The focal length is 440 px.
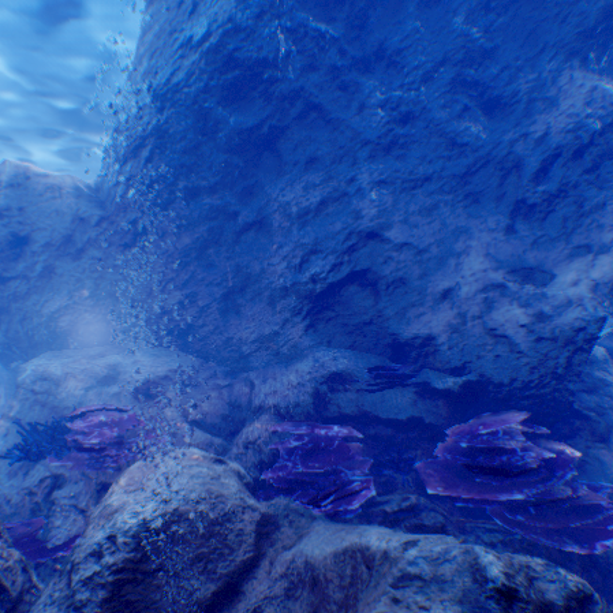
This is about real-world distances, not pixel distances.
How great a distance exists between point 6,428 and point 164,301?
3.17 metres

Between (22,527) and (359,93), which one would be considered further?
(359,93)

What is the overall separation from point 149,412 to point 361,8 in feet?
22.9

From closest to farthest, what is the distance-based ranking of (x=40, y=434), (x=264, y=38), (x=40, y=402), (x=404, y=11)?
1. (x=40, y=434)
2. (x=40, y=402)
3. (x=264, y=38)
4. (x=404, y=11)

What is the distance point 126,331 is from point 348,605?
20.6 feet

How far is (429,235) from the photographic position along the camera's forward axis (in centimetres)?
717

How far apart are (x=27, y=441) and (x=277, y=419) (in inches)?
137

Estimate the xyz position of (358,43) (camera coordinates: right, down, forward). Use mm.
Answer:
(768, -4072, 7444)

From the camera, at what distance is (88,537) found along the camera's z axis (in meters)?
3.37

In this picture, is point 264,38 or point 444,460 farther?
point 264,38

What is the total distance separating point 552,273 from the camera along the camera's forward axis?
21.3 feet

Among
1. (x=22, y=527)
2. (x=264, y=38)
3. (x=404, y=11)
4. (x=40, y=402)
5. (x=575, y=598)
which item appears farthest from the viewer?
(x=404, y=11)

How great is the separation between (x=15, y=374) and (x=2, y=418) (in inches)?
111

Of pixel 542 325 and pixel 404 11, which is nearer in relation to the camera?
pixel 542 325

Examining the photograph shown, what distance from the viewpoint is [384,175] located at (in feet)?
24.0

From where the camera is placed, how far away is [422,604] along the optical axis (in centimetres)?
248

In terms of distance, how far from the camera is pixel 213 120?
7224mm

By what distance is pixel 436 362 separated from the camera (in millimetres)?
6432

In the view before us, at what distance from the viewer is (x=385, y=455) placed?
19.9ft

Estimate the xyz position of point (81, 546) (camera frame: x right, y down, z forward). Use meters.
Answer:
(-1.89, 2.01, 3.32)

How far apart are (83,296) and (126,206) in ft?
5.73

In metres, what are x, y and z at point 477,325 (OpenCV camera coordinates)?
(2.32, 0.30, 6.24)

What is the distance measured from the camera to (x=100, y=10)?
35.2 ft
